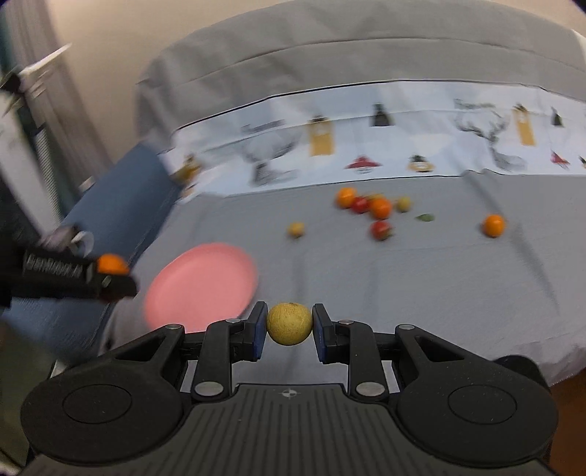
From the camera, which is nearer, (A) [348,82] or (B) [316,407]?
(B) [316,407]

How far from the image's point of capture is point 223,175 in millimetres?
722

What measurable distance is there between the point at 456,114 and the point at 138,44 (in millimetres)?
1061

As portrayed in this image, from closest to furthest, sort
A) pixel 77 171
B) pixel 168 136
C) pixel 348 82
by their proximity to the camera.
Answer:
1. pixel 348 82
2. pixel 168 136
3. pixel 77 171

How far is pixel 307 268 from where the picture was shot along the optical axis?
433mm

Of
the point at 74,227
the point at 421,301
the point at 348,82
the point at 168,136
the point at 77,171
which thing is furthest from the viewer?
the point at 77,171

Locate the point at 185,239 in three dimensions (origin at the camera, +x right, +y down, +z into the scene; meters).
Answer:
(-0.222, -0.013, 0.551)

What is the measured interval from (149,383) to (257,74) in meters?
0.744

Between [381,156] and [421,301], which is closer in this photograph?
[421,301]

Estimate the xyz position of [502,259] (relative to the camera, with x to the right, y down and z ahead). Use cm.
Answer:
(33.8, 2.2, 34.0)

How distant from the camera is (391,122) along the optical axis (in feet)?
2.090

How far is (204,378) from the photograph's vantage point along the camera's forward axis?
62 mm

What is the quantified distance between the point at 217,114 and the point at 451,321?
2.378 feet

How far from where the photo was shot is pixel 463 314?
0.306 meters

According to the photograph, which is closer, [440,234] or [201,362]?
[201,362]

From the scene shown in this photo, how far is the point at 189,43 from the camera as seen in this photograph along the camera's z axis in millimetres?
582

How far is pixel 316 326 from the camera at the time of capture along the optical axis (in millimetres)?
116

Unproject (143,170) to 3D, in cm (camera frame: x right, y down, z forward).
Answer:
(-37.0, -19.0, 60.4)

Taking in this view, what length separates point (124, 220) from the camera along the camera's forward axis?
1.640 feet

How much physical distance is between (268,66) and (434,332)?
69.2 cm

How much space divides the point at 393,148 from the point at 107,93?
1.071 m

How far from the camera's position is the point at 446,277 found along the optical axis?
355 millimetres

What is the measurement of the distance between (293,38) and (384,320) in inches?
26.64
